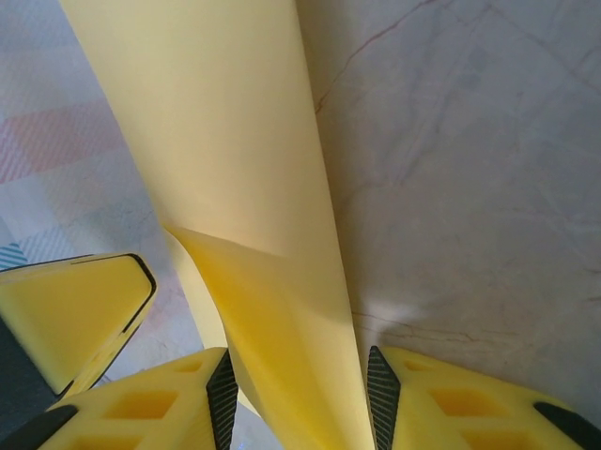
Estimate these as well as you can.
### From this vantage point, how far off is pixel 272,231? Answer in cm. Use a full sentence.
Measured from the camera, pixel 272,231 is 9.6 cm away.

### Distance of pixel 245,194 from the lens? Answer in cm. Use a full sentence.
Looking through the camera, pixel 245,194 is about 9.7 cm away.

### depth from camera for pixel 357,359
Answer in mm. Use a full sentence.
Pixel 357,359 is at a depth of 95 mm.

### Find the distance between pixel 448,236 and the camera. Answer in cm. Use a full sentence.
The range from the camera to pixel 448,236 is 6.7 cm.

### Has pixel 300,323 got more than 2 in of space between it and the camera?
yes

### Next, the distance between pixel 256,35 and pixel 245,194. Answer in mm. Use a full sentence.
Between pixel 256,35 and pixel 245,194, the distance is 39 mm.

